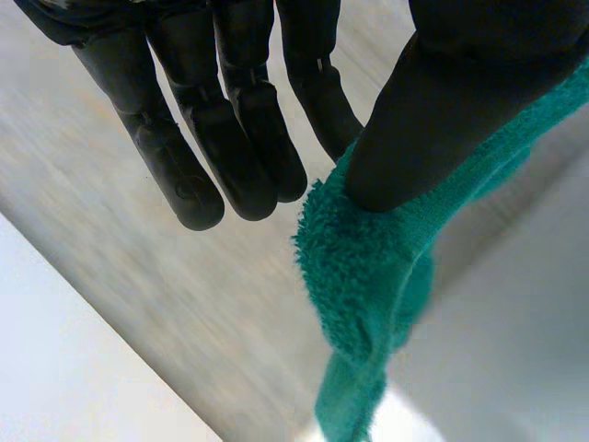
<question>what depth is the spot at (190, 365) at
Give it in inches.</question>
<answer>approximately 22.2 inches</answer>
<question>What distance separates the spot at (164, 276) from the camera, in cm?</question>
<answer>approximately 56.3 centimetres</answer>
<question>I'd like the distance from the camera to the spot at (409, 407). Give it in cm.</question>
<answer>approximately 45.5 centimetres</answer>
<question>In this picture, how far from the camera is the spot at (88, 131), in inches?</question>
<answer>approximately 22.1 inches</answer>
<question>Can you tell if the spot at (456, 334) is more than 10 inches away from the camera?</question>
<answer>yes</answer>
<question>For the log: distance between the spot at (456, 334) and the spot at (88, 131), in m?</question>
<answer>approximately 0.617 metres</answer>
